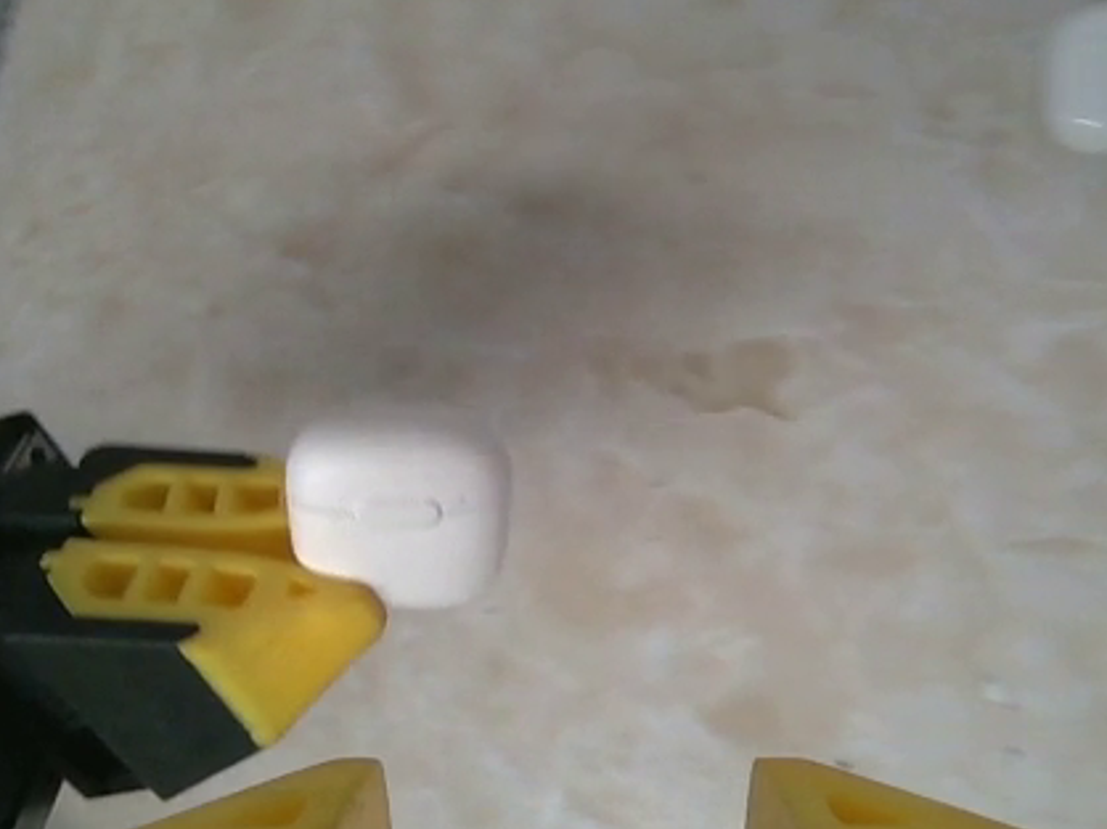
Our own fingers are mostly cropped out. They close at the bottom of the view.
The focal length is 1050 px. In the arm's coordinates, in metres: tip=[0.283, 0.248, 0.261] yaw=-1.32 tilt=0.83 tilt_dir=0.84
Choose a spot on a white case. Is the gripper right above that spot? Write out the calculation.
White case: at (398, 515)
Where the gripper would land: (1001, 687)
Error right in the picture ≈ -0.084 m
Error up in the picture ≈ 0.039 m
Picture right, in the arm's axes = (cos(yaw), sin(yaw)) = (cos(-1.32), sin(-1.32)) = (0.248, -0.969)
Picture up, in the arm's axes = (-sin(yaw), cos(yaw)) = (0.969, 0.248)
Move = error right · picture right + error up · picture up = -0.084 · (0.248, -0.969) + 0.039 · (0.969, 0.248) = (0.017, 0.091) m
New position = tip + move = (0.283, 0.248) + (0.017, 0.091) = (0.300, 0.339) m
Distance to move = √(0.017² + 0.091²) = 0.093 m
Lined up (within 0.02 m)? 0.093 ≥ 0.02, so no
